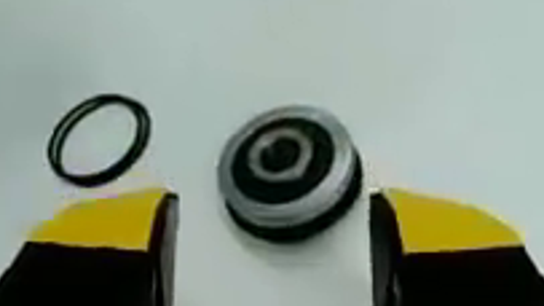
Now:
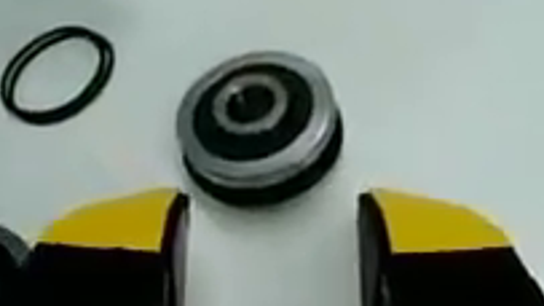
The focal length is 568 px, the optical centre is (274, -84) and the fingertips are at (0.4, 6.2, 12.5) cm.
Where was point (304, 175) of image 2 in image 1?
[331, 213]
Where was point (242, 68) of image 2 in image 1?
[270, 123]
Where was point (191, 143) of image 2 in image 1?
[232, 192]
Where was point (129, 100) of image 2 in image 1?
[168, 158]
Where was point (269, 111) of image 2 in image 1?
[297, 160]
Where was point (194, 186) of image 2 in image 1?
[234, 229]
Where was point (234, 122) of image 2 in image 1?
[267, 171]
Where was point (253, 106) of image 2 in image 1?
[282, 156]
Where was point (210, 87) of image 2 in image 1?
[243, 142]
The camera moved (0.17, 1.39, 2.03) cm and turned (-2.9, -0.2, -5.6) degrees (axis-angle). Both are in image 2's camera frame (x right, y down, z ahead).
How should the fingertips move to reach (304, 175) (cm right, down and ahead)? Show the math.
In image 1: (331, 213)
Lens distortion: too large to triangulate
Estimated depth ≈ 12.8 cm
Right of the camera ≈ 0.7 cm
Down from the camera ≈ 6.3 cm
From the fingertips = (right, down, depth) - fingertips = (0.7, 6.3, 12.8) - (0.4, 6.2, 12.5) = (0.3, 0.1, 0.3) cm
If I closed now, would that point be between the fingertips? yes
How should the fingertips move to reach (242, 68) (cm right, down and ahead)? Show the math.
In image 1: (270, 123)
Lens distortion: too large to triangulate
Estimated depth ≈ 15.3 cm
Right of the camera = (x - centre x) · depth / focal length = (242 - 274) · 15.3 / 568 = -0.9 cm
Down from the camera = (y - centre y) · depth / focal length = (68 - (-84)) · 15.3 / 568 = 4.1 cm
From the fingertips = (right, down, depth) - fingertips = (-0.9, 4.1, 15.3) - (0.4, 6.2, 12.5) = (-1.3, -2.1, 2.8) cm
If I closed now, would that point be between the fingertips? no
